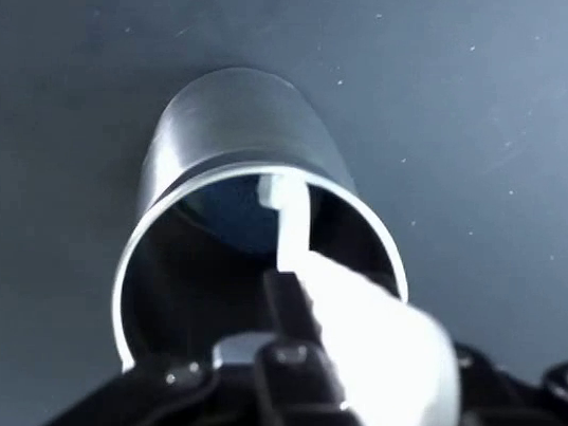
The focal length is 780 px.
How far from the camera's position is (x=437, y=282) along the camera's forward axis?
1.595 feet

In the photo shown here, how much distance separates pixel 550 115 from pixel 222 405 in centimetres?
38.1

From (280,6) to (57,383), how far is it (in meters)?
0.27

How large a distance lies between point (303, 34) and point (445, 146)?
0.10 m

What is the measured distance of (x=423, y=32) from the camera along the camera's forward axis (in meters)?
0.44

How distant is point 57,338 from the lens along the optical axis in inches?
18.83

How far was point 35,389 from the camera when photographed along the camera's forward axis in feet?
1.60

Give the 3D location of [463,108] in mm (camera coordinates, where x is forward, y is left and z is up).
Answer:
(452, -99, 58)

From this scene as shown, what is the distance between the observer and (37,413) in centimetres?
49.4

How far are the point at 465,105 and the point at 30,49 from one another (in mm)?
245

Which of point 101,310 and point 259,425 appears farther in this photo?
point 101,310

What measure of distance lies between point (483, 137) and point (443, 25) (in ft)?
0.22

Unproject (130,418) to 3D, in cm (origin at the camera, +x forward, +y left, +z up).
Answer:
(10.6, 2.1, -2.9)

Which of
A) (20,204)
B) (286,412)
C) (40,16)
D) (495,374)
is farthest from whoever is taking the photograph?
(20,204)

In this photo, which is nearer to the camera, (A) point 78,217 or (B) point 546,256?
(A) point 78,217

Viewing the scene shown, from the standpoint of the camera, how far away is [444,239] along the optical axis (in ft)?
1.57

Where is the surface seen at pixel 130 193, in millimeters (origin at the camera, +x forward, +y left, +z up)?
(453, 91, 11)

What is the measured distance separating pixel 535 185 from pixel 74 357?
0.30 metres

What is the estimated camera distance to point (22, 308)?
0.47 meters

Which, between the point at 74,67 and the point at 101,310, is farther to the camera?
the point at 101,310

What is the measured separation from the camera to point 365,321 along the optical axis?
0.474ft

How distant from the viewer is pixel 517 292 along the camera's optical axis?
1.615 ft

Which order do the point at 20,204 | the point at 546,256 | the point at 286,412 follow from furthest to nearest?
1. the point at 546,256
2. the point at 20,204
3. the point at 286,412
